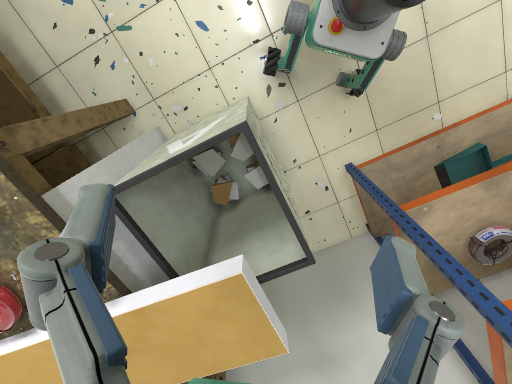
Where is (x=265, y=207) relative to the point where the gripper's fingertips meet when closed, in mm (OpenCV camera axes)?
(45, 53, 1067)

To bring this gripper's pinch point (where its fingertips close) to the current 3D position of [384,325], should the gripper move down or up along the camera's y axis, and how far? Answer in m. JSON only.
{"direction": "down", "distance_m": 0.032}

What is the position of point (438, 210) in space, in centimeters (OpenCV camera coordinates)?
(62.8, 6.4, 89.2)

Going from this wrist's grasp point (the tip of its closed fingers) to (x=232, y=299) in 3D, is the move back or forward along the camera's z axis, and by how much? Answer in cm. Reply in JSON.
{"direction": "forward", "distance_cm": 46.8}

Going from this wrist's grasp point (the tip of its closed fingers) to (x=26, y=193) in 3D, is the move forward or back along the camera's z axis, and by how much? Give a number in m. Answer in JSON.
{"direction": "forward", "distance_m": 0.421}

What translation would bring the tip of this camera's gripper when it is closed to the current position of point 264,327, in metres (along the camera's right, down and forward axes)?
(0.022, 0.314, 0.510)

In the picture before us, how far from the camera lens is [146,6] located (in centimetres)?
106.3

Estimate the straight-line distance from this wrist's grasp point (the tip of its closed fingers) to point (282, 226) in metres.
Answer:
0.887

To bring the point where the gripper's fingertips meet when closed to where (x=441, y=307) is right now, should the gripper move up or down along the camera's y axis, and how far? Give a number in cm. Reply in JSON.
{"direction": "down", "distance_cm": 2.0}

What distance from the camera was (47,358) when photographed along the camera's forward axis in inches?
26.49

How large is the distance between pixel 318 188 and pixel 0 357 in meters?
1.334

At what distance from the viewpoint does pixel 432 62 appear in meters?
1.170

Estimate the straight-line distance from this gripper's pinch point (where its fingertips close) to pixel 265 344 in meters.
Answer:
0.654

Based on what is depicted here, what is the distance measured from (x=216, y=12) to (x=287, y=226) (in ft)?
3.034

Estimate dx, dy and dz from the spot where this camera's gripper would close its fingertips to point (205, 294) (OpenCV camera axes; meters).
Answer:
(-0.113, 0.213, 0.460)

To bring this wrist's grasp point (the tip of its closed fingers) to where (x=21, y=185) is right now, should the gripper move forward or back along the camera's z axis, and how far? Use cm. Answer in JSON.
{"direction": "forward", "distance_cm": 41.8}

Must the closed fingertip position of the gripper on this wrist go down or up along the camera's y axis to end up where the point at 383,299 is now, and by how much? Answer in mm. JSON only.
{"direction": "down", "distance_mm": 24}

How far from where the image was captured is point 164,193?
3.125ft

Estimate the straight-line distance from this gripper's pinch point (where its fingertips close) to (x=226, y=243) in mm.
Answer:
984

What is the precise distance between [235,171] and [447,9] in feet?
3.781
